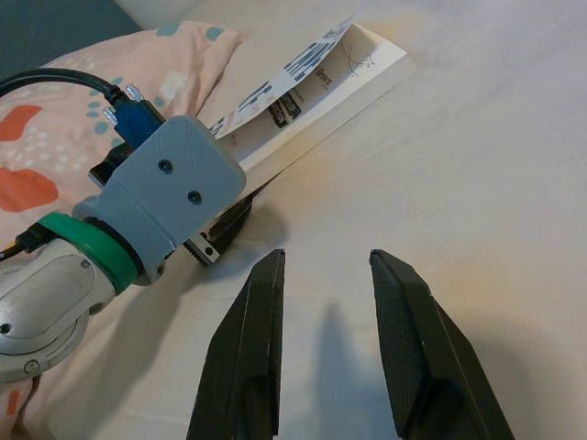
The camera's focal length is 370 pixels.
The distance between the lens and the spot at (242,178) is 172 millimetres.
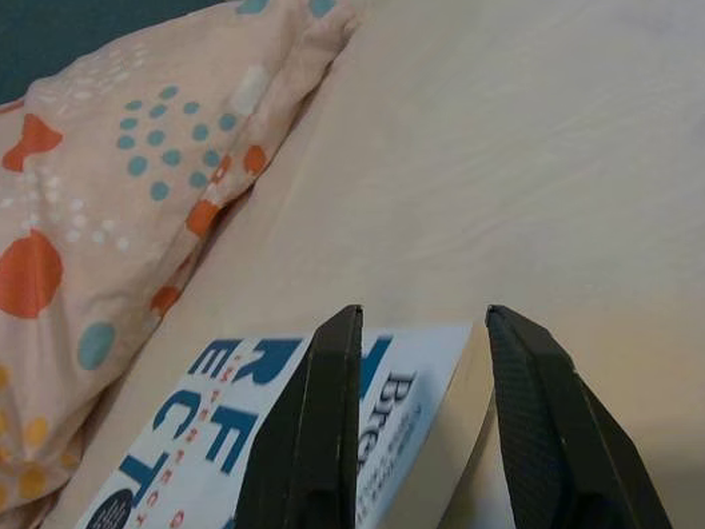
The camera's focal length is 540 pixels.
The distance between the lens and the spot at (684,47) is 195 millimetres.
